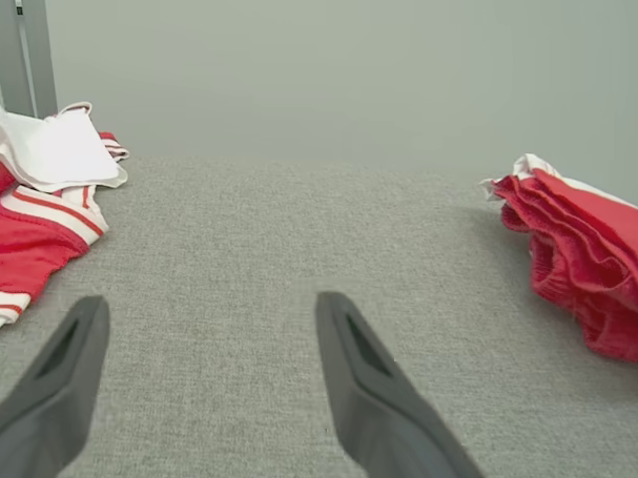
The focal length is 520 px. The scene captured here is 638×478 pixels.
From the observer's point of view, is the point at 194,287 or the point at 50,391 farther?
the point at 194,287

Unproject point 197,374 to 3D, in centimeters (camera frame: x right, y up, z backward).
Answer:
(-5.1, -5.8, -21.3)

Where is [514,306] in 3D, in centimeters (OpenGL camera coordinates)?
(10.0, -3.6, -30.1)

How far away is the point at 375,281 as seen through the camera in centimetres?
29.6

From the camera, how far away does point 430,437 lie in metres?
0.077

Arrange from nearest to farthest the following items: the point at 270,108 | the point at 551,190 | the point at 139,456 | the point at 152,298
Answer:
the point at 139,456 < the point at 152,298 < the point at 551,190 < the point at 270,108

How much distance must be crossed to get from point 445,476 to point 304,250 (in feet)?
0.783

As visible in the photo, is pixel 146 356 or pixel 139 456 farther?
pixel 146 356

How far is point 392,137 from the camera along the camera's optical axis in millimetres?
817

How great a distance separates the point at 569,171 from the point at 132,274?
81.3 cm

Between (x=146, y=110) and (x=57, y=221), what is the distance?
504mm

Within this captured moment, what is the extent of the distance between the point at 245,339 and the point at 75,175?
0.561 feet

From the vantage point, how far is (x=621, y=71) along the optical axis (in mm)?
830

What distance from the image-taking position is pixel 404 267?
1.027ft

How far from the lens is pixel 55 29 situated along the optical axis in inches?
24.98

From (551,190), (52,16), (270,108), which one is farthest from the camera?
(270,108)

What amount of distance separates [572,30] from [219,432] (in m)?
0.773

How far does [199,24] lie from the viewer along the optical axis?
0.672 meters

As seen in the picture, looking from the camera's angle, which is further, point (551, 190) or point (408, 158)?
point (408, 158)

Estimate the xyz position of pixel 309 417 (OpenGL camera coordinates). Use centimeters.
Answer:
(-0.4, -7.2, -20.9)

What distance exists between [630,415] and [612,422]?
1.2cm

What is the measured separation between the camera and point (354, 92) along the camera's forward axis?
76.7 centimetres

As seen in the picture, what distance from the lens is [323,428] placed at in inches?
8.14
